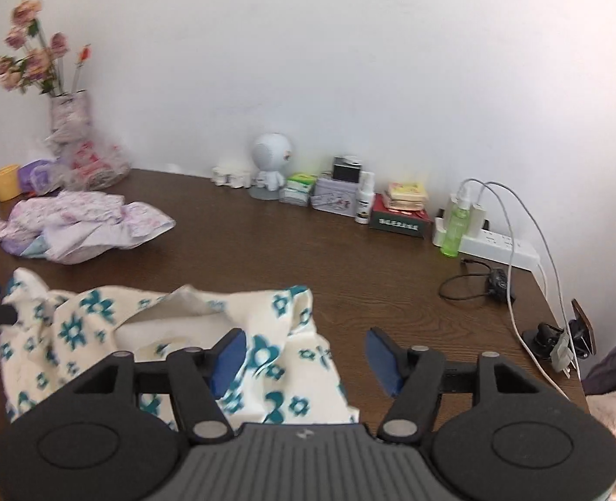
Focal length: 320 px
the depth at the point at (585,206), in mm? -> 506 mm or so.
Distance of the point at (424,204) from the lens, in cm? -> Maybe 59 cm.
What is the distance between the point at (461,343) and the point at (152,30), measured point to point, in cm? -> I get 90 cm.
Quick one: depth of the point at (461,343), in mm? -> Maybe 346 mm.
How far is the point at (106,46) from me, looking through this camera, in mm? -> The camera is 644 mm from the point at (106,46).
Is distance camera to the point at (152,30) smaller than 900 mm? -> yes
